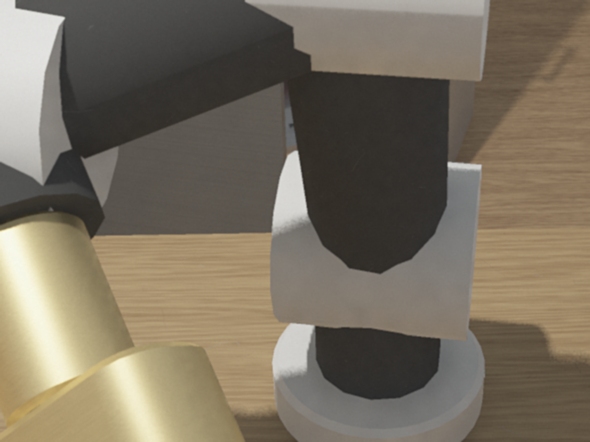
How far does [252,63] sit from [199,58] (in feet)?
0.074

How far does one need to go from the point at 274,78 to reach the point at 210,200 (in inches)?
41.83

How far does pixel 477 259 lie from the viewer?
2.963 feet

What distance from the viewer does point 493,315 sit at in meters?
0.851

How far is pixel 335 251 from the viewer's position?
66.6cm

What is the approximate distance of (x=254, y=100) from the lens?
1.462 metres

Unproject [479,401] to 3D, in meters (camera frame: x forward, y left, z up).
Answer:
(0.759, -0.117, -0.114)

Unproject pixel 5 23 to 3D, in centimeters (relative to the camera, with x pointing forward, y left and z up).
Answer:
(49.1, 11.9, 8.1)

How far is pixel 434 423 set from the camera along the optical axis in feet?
2.377

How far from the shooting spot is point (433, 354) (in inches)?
29.20

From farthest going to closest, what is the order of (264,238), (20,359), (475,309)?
(264,238) > (475,309) > (20,359)

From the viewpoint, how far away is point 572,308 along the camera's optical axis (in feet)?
2.805

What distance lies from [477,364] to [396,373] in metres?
0.065

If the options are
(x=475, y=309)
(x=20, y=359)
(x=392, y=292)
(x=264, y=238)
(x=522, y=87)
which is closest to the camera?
(x=20, y=359)

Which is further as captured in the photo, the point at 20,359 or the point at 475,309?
the point at 475,309

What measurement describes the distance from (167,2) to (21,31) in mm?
60

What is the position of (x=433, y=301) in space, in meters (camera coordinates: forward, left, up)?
(0.668, -0.077, -0.045)

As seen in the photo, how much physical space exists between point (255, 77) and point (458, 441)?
334 mm

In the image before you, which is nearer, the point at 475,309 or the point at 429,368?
the point at 429,368

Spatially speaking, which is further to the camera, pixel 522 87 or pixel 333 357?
pixel 522 87

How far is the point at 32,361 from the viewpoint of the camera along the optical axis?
46.4 centimetres

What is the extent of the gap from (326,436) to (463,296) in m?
0.134

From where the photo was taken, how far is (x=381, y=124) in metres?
0.557
